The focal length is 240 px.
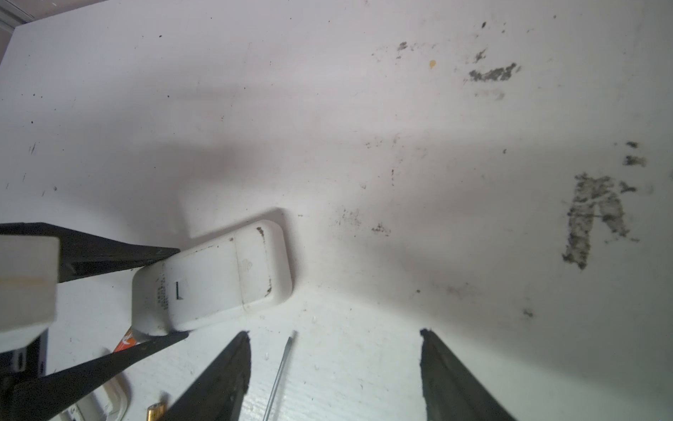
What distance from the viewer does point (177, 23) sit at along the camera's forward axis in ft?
0.880

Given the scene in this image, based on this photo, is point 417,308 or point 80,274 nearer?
point 417,308

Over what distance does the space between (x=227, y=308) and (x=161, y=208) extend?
4.86 inches

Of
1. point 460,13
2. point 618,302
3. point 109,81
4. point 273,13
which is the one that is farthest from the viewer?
point 109,81

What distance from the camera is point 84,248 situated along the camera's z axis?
14.7 cm

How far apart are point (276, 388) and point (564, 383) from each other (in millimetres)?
155

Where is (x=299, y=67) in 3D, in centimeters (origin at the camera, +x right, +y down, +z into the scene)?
(-3.1, -11.2, 19.9)

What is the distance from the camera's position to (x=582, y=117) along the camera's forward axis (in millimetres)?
129

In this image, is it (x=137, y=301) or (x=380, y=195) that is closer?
(x=380, y=195)

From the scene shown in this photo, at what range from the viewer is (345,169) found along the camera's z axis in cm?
16.9

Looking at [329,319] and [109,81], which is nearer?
[329,319]

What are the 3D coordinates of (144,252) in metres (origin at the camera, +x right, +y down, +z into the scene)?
(-0.138, 0.028, 0.172)

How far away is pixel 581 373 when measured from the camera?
0.112m

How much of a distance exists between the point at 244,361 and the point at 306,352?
76 millimetres

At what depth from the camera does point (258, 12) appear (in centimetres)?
22.8

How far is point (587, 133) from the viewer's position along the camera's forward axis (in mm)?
127

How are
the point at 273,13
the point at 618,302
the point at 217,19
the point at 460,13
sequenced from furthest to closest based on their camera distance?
1. the point at 217,19
2. the point at 273,13
3. the point at 460,13
4. the point at 618,302

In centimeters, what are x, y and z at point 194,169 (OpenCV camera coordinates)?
(-12.8, -3.5, 21.5)

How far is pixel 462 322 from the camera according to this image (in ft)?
0.427

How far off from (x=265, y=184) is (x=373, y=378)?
0.142 m

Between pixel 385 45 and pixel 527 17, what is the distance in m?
0.088

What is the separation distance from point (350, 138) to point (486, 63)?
0.313ft

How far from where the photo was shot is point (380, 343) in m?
0.141
